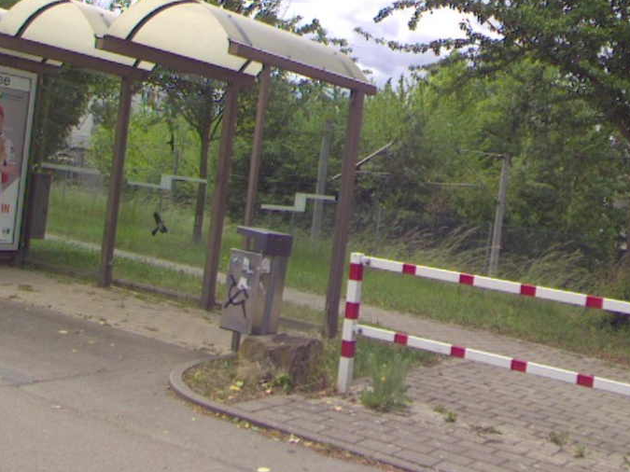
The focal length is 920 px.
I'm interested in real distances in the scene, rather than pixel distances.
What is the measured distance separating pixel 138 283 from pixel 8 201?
1878 mm

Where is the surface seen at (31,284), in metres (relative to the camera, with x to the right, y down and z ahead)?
(-2.93, 0.48, 9.82)

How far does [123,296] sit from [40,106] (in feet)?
9.07

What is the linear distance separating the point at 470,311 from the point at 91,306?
5.14 m

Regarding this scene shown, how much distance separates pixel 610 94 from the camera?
11.9 meters

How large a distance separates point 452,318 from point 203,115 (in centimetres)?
880

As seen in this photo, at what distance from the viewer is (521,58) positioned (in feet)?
42.6

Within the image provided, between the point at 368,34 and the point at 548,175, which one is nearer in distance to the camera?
the point at 368,34

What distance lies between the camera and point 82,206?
84.5 ft

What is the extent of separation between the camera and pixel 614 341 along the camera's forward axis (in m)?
10.6

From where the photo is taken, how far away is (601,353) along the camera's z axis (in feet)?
31.4

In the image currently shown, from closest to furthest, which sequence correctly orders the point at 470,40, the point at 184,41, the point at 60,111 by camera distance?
the point at 184,41 < the point at 60,111 < the point at 470,40

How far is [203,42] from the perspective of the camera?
28.2 ft

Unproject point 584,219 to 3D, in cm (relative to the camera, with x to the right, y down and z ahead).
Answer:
(1055, -60, 3527)

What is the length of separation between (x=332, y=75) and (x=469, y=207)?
1243 inches

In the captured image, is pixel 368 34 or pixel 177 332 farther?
pixel 368 34

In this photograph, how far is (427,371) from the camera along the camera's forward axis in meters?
7.34

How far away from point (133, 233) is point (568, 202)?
891 inches

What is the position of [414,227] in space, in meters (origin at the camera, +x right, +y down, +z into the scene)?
(4.63, -0.40, 41.81)

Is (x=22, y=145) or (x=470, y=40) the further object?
(x=470, y=40)

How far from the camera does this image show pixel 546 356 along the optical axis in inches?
347

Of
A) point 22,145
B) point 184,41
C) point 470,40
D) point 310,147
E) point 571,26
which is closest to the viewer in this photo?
point 184,41

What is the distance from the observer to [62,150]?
1214 centimetres
